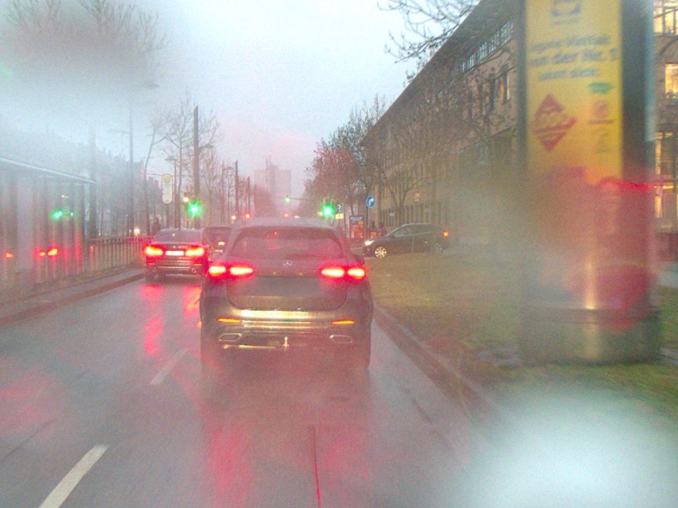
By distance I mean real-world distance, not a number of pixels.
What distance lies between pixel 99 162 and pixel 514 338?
65.6ft

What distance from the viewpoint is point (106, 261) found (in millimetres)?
28648

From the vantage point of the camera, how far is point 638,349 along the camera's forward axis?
1085cm

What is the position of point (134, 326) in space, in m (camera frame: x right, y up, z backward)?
(-1.97, -0.66, -9.88)

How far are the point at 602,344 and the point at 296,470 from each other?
339cm

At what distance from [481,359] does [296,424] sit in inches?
85.7

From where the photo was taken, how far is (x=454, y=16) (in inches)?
693

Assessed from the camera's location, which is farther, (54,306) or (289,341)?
(54,306)

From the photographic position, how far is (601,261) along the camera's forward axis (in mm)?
10799

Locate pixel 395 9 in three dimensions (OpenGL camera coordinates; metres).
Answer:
(1.08, 4.49, -19.79)

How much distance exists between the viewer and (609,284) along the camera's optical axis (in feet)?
35.3

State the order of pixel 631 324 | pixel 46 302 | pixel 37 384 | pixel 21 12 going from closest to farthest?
1. pixel 37 384
2. pixel 631 324
3. pixel 46 302
4. pixel 21 12

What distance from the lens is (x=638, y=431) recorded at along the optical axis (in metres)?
6.78

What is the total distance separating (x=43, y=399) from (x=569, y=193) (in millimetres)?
5678

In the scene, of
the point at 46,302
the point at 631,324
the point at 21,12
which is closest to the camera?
the point at 631,324

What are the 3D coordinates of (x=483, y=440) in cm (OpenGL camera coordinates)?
(107, -131, -770)

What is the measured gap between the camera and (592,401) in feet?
26.8

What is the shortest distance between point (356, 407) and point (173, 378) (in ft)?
6.04

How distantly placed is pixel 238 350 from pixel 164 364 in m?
0.73

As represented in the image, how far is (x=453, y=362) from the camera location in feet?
36.2

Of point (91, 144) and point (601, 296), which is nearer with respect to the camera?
point (601, 296)

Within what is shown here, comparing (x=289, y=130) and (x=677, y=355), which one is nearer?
(x=289, y=130)

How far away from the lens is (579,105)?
10.8 metres
